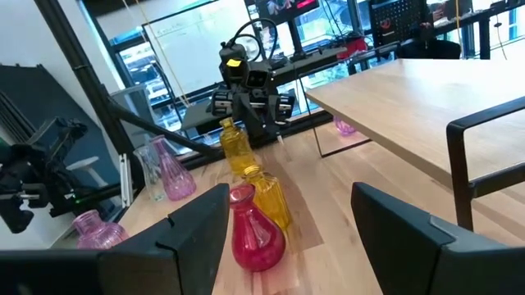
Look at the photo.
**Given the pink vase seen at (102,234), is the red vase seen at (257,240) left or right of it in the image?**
right

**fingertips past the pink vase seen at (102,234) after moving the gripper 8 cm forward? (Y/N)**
N.

